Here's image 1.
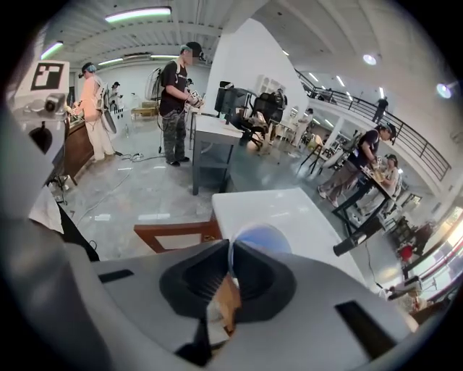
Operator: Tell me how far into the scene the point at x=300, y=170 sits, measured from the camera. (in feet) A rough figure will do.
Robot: 7
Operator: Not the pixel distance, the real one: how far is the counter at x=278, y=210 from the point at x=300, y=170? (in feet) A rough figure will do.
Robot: 7
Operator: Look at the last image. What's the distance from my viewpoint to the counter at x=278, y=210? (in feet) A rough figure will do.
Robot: 1
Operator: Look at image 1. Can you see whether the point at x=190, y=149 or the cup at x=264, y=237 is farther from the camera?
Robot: point at x=190, y=149
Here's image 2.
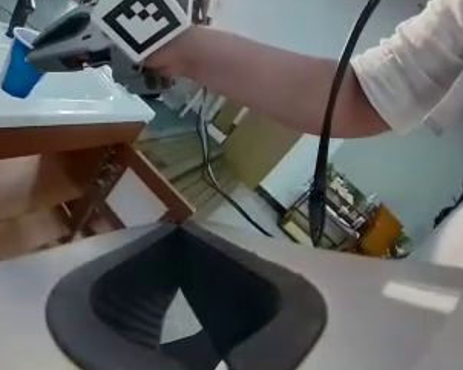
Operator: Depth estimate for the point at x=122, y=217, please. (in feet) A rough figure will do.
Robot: 2
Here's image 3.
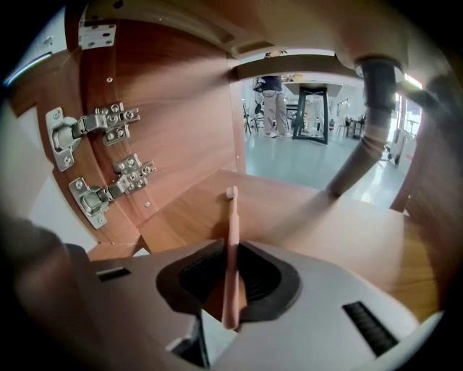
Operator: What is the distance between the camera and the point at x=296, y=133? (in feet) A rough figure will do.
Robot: 4
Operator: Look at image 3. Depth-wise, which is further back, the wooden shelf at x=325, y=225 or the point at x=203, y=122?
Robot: point at x=203, y=122
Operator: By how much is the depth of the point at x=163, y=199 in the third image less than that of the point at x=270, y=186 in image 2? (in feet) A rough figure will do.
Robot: 8
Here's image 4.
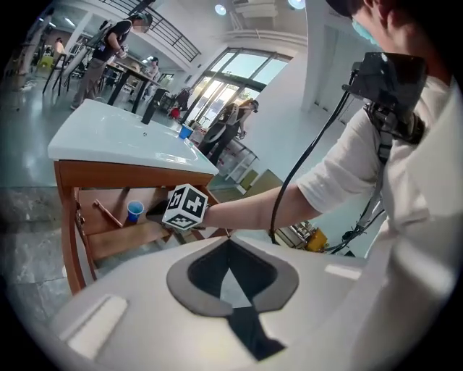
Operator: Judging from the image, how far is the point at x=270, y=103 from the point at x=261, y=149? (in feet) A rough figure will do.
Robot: 4
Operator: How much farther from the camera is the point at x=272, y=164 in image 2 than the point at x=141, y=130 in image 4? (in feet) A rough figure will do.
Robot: 7
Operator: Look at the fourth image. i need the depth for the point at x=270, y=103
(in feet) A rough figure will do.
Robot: 7
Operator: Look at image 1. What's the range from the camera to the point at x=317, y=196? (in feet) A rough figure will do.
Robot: 5
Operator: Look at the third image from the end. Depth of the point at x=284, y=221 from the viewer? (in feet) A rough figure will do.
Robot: 8
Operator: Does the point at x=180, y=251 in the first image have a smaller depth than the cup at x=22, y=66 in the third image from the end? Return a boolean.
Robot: True
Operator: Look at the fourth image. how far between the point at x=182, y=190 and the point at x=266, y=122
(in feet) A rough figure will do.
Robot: 9
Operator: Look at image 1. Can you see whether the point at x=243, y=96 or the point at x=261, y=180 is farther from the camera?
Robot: point at x=243, y=96
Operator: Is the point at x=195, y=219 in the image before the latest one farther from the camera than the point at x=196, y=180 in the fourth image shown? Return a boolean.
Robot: False
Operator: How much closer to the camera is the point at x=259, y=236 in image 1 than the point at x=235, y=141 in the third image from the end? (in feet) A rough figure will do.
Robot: 8
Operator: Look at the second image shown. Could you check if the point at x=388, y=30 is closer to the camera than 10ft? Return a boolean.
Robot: True
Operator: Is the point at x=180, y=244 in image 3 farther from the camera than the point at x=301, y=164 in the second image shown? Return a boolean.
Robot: False
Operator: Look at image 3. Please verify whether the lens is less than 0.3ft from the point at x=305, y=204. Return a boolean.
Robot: False
